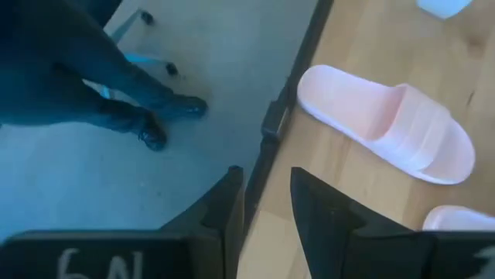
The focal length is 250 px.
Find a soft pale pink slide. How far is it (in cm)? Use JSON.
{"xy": [418, 139], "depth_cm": 31.1}
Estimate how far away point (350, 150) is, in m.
0.369
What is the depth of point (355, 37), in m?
0.405
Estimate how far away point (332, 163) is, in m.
0.369
